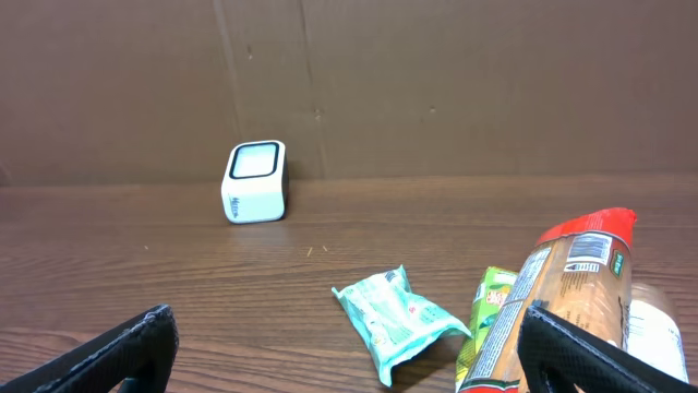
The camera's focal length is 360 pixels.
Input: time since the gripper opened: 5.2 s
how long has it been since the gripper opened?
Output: it's been 5.2 s since the gripper opened.
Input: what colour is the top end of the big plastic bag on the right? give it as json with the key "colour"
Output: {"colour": "red"}
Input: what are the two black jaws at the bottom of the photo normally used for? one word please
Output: gripping
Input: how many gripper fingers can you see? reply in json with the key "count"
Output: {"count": 2}
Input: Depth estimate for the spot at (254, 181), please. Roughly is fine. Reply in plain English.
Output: The scene depth at the spot at (254, 181) is 51 cm.
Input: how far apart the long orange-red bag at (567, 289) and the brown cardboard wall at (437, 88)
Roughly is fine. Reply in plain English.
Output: Taking depth into account, the long orange-red bag at (567, 289) and the brown cardboard wall at (437, 88) are 39 cm apart.
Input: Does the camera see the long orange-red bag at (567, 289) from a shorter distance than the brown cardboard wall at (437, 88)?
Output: yep
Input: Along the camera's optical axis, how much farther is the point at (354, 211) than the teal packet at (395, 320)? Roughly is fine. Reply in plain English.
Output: Compared with the teal packet at (395, 320), the point at (354, 211) is farther from the lens by 23 cm.
